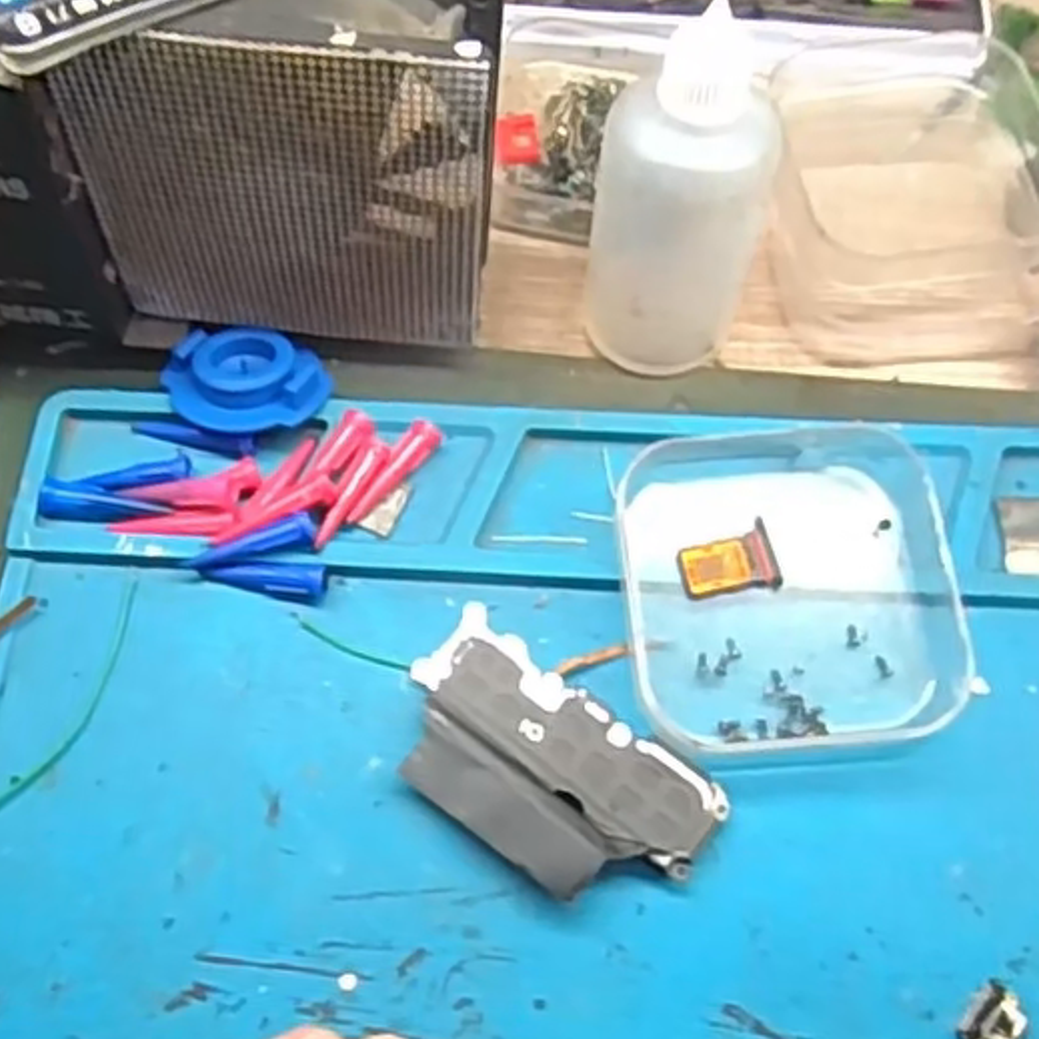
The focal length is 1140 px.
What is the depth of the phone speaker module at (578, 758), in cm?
21.7
